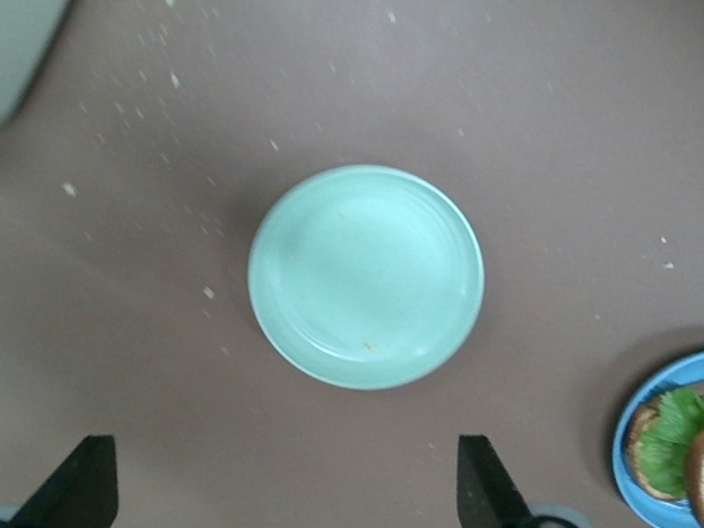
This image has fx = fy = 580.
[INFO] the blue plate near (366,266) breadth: 202mm.
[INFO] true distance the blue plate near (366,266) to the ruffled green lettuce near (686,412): 314mm.
